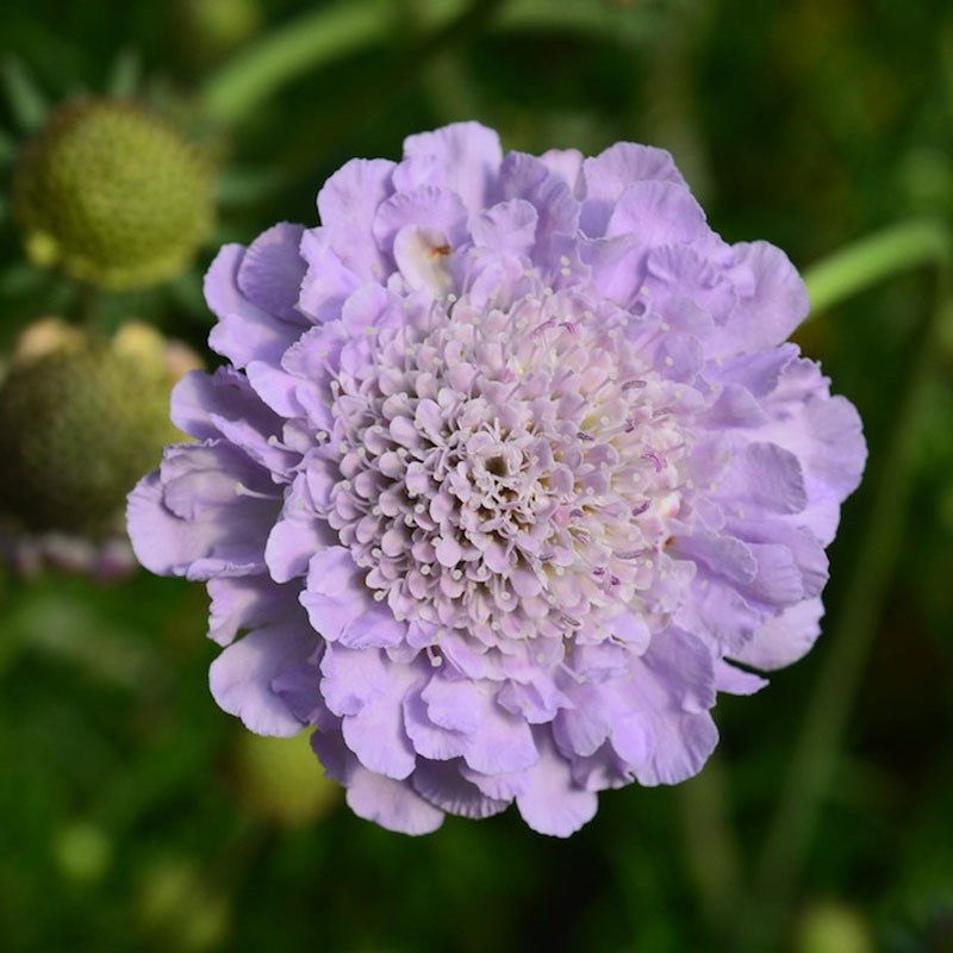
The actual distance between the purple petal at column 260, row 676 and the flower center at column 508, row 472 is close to 0.024 m.
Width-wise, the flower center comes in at 0.027 m.
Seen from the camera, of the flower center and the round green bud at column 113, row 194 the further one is the round green bud.
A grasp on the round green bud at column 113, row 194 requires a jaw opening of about 0.017 m.
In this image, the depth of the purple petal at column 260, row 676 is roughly 0.160 m.
